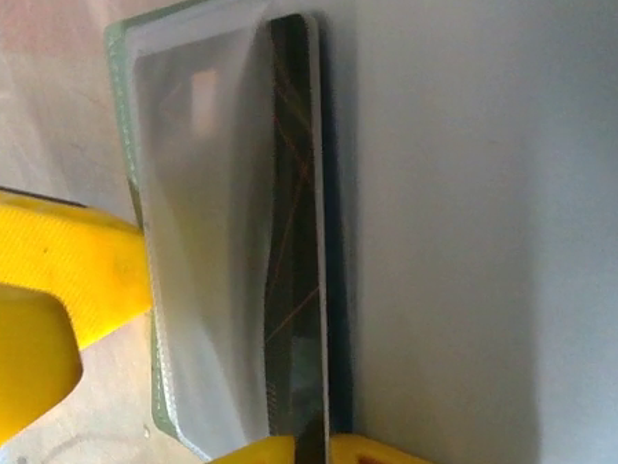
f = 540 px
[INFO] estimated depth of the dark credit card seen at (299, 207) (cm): 8.2
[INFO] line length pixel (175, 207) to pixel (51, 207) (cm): 4.5
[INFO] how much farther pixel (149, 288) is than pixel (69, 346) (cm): 5.6
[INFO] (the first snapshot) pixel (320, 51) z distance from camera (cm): 8.4
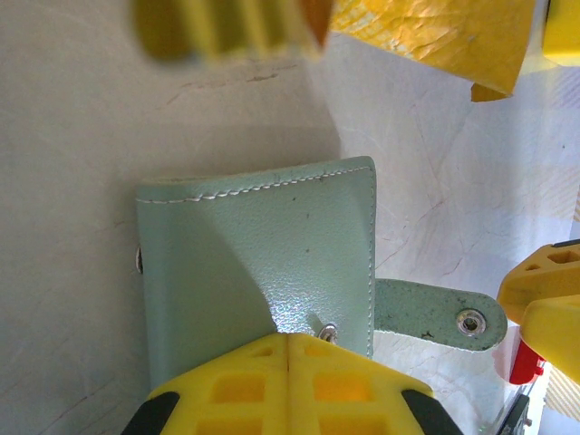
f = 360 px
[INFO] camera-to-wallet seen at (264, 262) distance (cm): 8.2
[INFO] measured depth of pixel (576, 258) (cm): 13.8
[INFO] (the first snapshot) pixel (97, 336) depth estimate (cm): 13.4
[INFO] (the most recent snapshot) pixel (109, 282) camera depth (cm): 7.2
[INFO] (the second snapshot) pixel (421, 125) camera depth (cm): 15.3
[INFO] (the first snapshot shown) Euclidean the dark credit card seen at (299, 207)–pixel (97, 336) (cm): 7.9
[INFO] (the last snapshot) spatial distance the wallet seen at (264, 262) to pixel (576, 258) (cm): 13.2
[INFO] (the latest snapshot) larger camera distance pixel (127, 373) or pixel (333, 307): pixel (333, 307)
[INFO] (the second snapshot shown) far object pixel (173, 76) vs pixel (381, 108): pixel (381, 108)
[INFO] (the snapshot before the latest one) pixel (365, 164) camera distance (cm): 8.1
